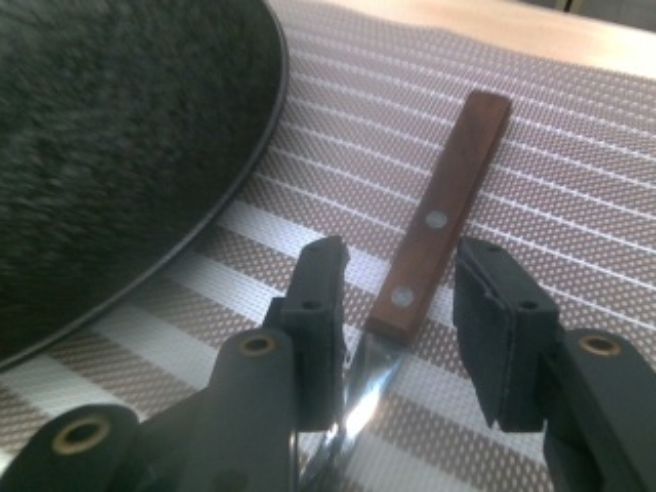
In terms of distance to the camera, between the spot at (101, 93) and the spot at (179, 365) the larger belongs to the spot at (101, 93).
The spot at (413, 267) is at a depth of 12.2 cm.
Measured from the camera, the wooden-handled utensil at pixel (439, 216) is 13.0 cm away.
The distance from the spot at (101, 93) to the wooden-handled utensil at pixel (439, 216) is 13.6 cm.
